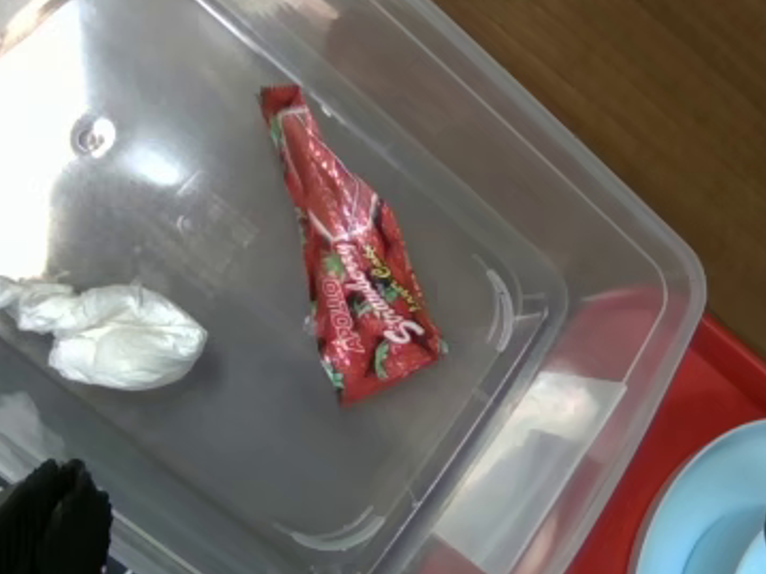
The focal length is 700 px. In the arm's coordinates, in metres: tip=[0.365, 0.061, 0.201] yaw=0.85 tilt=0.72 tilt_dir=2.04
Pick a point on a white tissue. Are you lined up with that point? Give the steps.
White tissue: pixel (126, 338)
Spot straight below the gripper: (279, 428)
Offset right in the picture ≈ -0.059 m
Offset up in the picture ≈ 0.034 m
Picture right, in the arm's axes = (cos(yaw), sin(yaw)) = (cos(0.85), sin(0.85)) = (0.660, 0.751)
Picture up, in the arm's axes = (-sin(yaw), cos(yaw)) = (-0.751, 0.660)
Move = offset right × picture right + offset up × picture up = -0.059 × (0.660, 0.751) + 0.034 × (-0.751, 0.660) = (-0.064, -0.022) m
New position = tip + move = (0.365, 0.061) + (-0.064, -0.022) = (0.301, 0.039) m
Length of the move = √((-0.064)² + (-0.022)²) = 0.068 m
Lined up (within 0.02 m)? 0.068 ≥ 0.02, so no
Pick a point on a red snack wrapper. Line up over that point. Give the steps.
Red snack wrapper: pixel (378, 336)
Spot straight below the gripper: (279, 428)
Offset right in the picture ≈ 0.039 m
Offset up in the picture ≈ 0.039 m
Picture right, in the arm's axes = (cos(yaw), sin(yaw)) = (cos(0.85), sin(0.85)) = (0.660, 0.751)
Picture up, in the arm's axes = (-sin(yaw), cos(yaw)) = (-0.751, 0.660)
Move = offset right × picture right + offset up × picture up = 0.039 × (0.660, 0.751) + 0.039 × (-0.751, 0.660) = (-0.004, 0.055) m
New position = tip + move = (0.365, 0.061) + (-0.004, 0.055) = (0.361, 0.116) m
Length of the move = √((-0.004)² + 0.055²) = 0.055 m
Already lined up (within 0.02 m)? 0.055 ≥ 0.02, so no
